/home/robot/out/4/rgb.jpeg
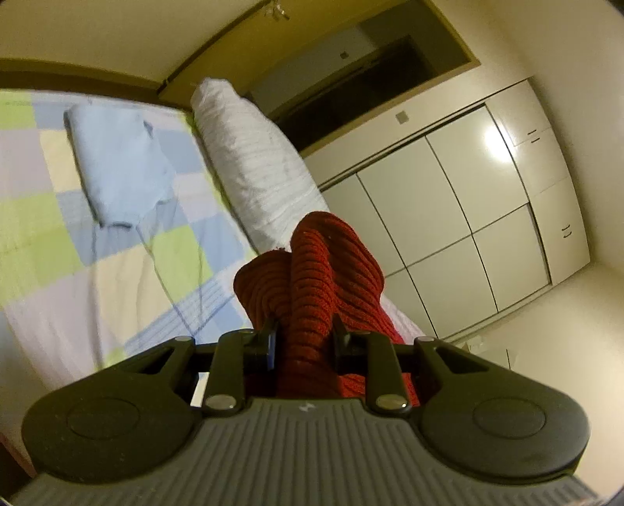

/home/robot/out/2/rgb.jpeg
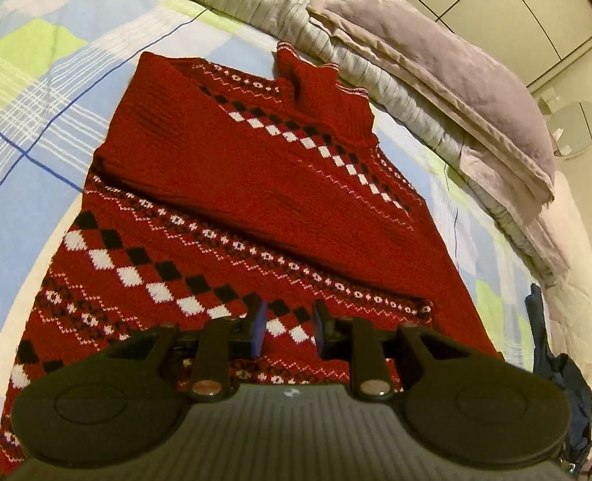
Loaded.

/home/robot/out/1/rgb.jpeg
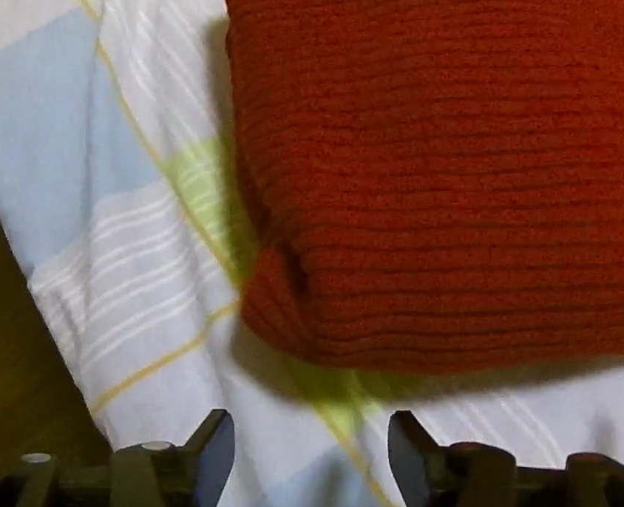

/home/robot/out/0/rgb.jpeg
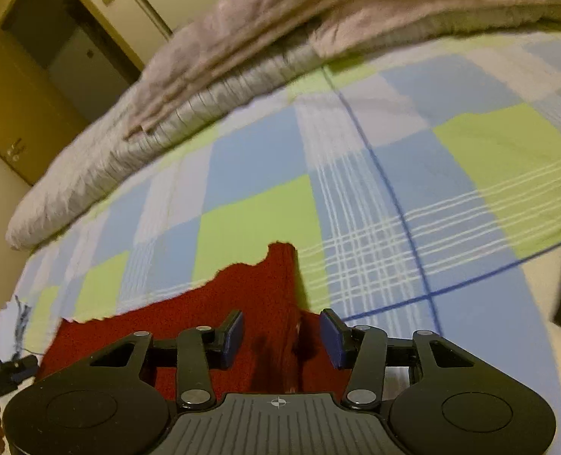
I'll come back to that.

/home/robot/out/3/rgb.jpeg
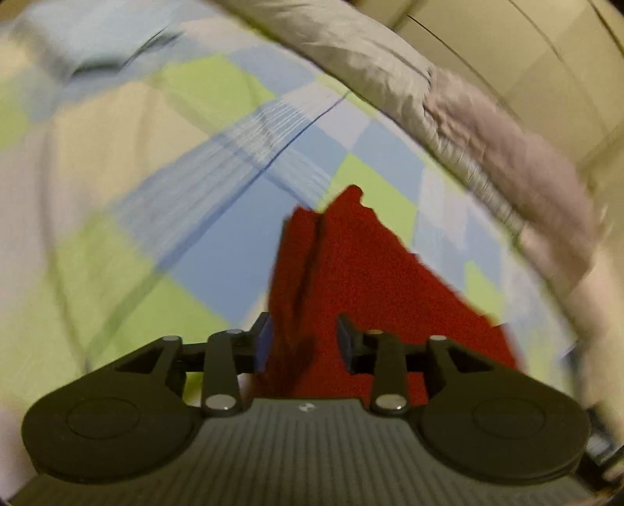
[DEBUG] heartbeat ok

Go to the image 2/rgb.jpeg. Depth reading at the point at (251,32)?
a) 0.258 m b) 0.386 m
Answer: b)
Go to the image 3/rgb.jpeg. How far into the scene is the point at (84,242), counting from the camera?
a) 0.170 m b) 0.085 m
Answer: a)
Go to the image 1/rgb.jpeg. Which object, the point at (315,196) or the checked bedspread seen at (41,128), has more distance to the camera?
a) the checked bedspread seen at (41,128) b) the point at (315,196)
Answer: a)
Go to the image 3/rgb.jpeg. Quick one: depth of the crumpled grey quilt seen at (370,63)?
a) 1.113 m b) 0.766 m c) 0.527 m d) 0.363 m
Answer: c)
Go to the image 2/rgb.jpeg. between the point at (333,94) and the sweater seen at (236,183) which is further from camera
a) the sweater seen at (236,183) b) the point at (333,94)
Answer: b)
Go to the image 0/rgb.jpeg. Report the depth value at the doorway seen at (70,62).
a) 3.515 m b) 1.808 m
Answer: b)
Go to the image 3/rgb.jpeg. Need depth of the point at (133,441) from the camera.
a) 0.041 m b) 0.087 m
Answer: a)
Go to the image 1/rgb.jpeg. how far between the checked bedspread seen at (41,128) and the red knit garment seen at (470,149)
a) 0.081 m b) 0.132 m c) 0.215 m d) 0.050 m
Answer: c)
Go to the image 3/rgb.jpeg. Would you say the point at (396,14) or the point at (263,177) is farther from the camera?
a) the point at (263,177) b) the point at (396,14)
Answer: b)
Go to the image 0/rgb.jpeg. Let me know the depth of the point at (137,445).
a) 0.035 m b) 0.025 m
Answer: a)
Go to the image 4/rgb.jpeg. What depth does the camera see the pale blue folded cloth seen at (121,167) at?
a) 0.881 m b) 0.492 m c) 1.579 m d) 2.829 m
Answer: b)
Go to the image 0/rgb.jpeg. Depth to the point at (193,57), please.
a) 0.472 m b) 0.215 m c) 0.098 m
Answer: a)
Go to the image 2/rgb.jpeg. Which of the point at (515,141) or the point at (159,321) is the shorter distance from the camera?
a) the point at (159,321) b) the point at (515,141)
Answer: a)
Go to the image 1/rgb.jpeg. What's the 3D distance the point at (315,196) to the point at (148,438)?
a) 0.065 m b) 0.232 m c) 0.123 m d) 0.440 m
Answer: c)
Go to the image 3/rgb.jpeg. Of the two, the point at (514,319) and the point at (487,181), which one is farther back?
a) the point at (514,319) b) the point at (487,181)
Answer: b)
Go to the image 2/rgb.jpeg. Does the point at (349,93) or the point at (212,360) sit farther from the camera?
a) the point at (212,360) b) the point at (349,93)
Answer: b)
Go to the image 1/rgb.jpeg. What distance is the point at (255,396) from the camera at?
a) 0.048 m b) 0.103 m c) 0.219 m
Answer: c)
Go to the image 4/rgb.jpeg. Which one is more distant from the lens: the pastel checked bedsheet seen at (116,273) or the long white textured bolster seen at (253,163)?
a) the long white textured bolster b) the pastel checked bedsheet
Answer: a)
